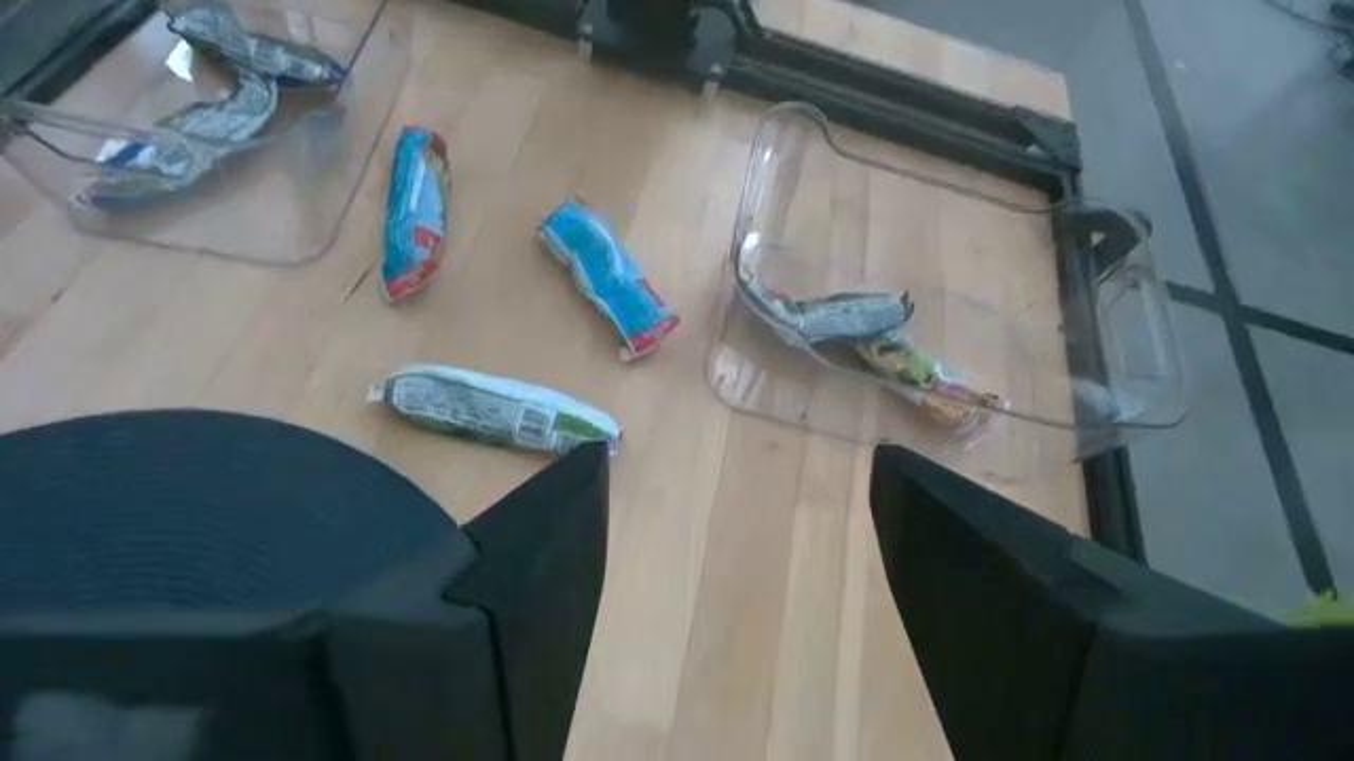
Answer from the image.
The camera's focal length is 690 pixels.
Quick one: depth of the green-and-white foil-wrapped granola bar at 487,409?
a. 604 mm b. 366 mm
b.
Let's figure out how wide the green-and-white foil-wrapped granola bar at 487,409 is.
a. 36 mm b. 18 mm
a.
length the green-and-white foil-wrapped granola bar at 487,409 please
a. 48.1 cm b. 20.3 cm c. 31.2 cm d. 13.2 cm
d.
